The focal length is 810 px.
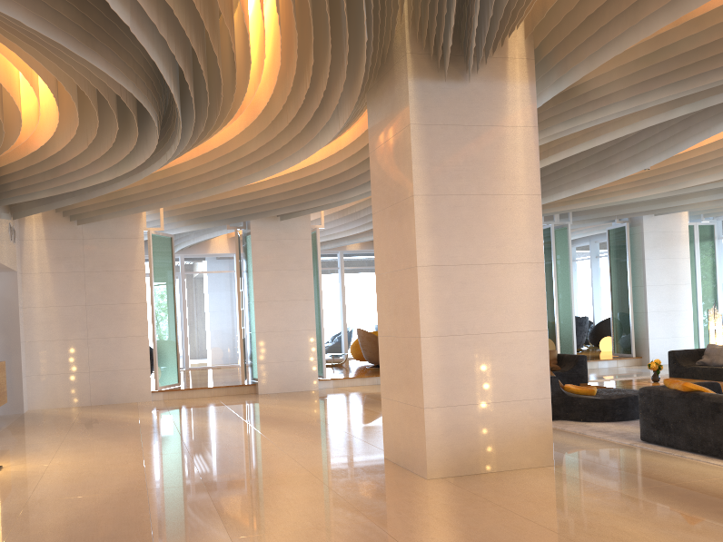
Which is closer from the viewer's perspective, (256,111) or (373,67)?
(373,67)

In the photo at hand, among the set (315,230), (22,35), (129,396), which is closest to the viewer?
(22,35)

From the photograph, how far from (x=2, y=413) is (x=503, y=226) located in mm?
11051

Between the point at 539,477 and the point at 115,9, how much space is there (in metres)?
4.89

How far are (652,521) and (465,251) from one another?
2.86m

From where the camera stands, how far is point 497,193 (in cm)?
734

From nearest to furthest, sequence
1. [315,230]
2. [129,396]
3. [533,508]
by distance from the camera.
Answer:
[533,508], [129,396], [315,230]

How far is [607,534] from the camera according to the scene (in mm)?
5013

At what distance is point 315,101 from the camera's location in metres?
8.62

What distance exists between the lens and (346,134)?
11.6 meters

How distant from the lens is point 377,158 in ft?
26.5

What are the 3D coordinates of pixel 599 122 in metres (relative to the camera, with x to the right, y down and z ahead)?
(2.68, -1.67, 9.18)

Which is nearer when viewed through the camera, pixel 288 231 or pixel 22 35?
pixel 22 35

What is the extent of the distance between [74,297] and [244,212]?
12.1 feet

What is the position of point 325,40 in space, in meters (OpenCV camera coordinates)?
(-0.33, -2.12, 7.55)

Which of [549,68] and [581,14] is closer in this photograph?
[581,14]

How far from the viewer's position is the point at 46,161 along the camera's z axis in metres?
11.5

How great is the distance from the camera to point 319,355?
56.4 ft

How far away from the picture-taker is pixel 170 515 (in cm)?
611

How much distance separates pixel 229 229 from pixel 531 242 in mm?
10251

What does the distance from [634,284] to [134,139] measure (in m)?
13.6

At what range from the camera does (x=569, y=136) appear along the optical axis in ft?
35.3

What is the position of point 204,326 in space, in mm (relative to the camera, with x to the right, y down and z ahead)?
(-4581, 1624, 23519)
